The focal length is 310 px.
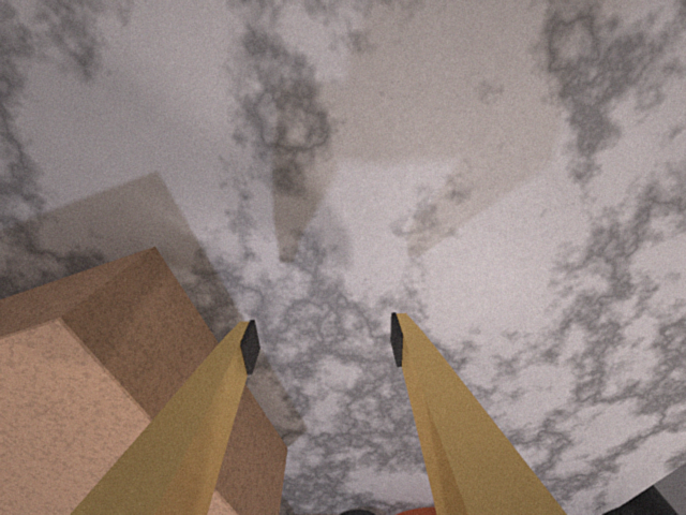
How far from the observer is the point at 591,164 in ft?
0.52

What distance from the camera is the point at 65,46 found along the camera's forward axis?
13.1 cm

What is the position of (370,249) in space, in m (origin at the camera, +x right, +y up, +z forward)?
(0.016, 0.005, 0.175)

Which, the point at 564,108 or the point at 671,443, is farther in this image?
the point at 671,443

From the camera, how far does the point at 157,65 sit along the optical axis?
0.14m

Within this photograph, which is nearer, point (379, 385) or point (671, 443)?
point (379, 385)

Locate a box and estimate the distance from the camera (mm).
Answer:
(110,386), 125 mm

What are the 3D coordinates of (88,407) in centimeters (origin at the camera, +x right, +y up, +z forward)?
(-10.8, -6.3, 13.0)

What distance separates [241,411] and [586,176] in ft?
0.80

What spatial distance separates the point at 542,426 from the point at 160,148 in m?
0.33

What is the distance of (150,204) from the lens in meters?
0.16

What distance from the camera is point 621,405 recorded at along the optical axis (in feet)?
0.78

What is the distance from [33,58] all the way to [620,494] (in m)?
0.53

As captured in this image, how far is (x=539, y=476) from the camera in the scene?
27.5cm

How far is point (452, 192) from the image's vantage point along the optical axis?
16.3 cm

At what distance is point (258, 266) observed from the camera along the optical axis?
0.18m

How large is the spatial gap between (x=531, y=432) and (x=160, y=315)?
28.6 centimetres

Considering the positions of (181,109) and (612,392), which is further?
(612,392)
